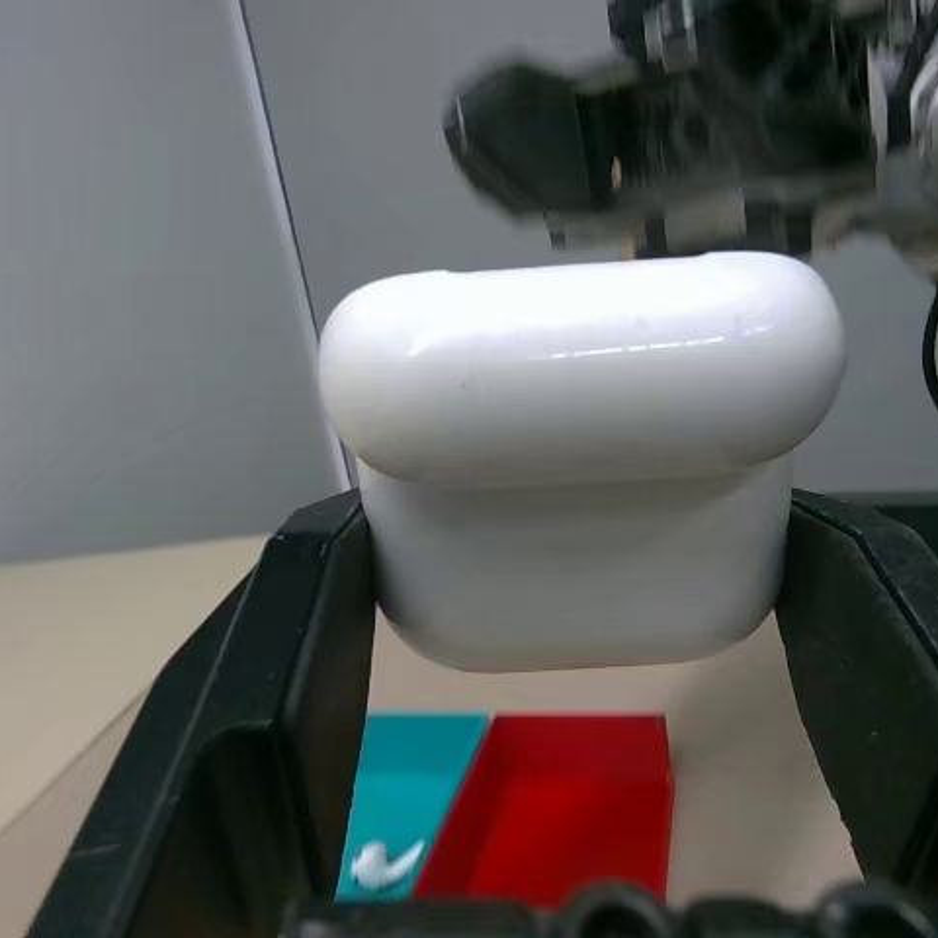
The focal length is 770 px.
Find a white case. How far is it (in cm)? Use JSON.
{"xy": [571, 438], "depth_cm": 7.3}
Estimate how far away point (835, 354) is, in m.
0.073
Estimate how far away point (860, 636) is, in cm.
7.2
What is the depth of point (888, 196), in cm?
25.0
